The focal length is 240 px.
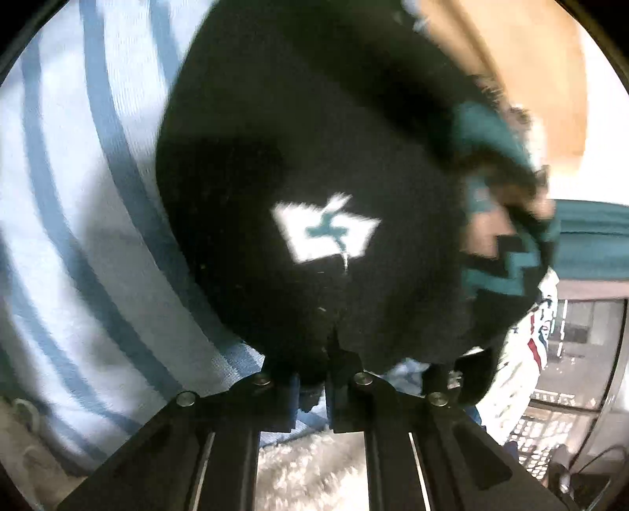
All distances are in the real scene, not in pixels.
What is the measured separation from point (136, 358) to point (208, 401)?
0.166ft

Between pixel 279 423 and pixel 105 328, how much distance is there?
3.27 inches

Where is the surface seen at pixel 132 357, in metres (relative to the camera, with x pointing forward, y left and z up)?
(0.083, 0.080, -0.039)

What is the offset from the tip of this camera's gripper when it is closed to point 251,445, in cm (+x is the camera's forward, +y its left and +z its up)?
(-7.9, 1.6, -1.2)

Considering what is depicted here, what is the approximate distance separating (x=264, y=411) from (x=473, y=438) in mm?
65

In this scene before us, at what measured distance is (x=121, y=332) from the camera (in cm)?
8.0

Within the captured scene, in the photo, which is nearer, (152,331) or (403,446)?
(403,446)

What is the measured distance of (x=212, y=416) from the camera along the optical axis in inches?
2.37

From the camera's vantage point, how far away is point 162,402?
0.092 metres

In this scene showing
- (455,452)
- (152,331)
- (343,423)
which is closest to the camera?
(455,452)

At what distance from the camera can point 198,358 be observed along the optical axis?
10.4 cm

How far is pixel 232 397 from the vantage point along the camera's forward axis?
0.066 m

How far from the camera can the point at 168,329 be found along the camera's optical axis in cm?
9.5

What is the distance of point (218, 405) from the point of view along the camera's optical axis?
0.213 feet

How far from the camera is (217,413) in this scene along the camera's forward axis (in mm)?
61

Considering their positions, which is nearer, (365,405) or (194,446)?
(194,446)

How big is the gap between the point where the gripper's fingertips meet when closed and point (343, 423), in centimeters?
6.8

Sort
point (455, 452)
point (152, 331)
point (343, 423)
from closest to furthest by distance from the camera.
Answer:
1. point (455, 452)
2. point (343, 423)
3. point (152, 331)

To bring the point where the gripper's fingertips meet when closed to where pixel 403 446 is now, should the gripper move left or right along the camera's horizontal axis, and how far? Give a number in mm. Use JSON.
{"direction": "right", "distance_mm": 24}

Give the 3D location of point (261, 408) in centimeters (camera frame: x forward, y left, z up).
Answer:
(6.6, 1.5, -4.3)

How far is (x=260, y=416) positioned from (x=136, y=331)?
0.223ft

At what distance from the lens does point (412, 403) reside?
67 mm

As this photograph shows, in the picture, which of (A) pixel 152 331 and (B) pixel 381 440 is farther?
(A) pixel 152 331

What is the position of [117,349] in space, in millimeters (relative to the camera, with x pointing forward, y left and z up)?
(79, 86, -35)

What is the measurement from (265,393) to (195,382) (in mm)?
55
